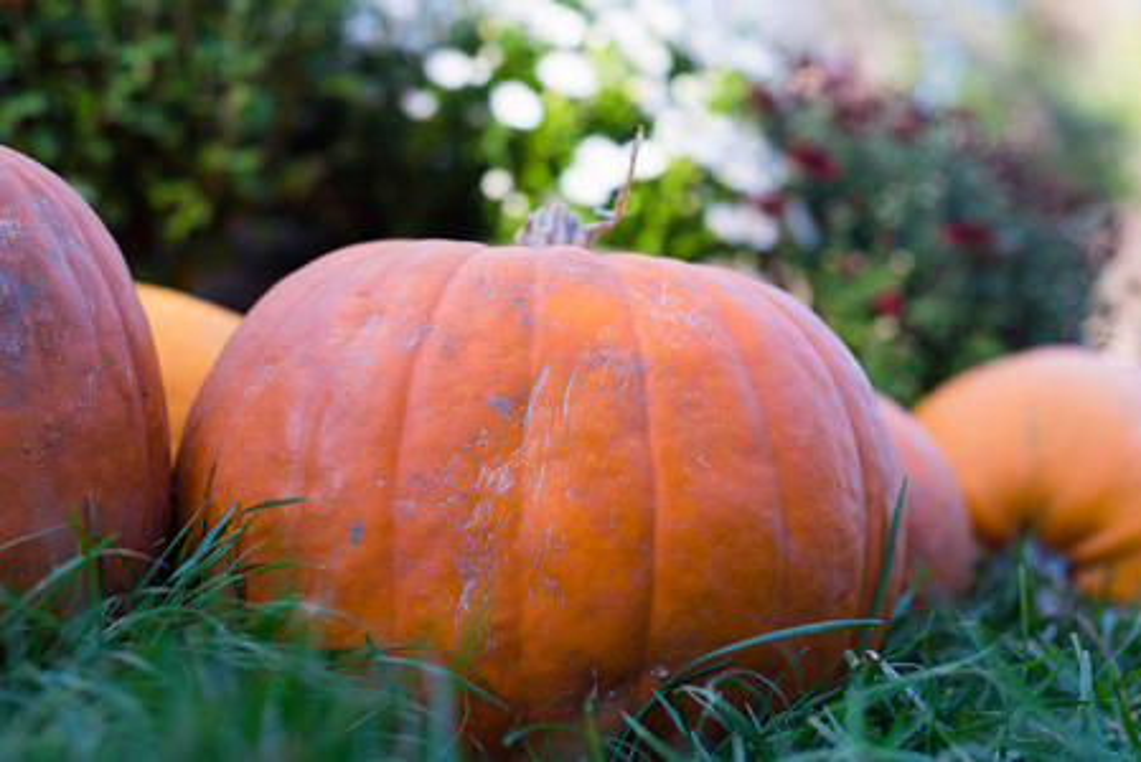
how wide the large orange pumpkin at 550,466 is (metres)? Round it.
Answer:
Maybe 0.30 m.
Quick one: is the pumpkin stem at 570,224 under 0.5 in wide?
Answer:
No.
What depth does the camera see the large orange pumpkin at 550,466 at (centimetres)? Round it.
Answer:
About 66 cm from the camera.
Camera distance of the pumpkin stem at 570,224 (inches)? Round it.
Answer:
It's about 31 in away.
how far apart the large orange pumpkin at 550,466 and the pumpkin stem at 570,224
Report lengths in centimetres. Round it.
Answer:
It comes to 18 cm.
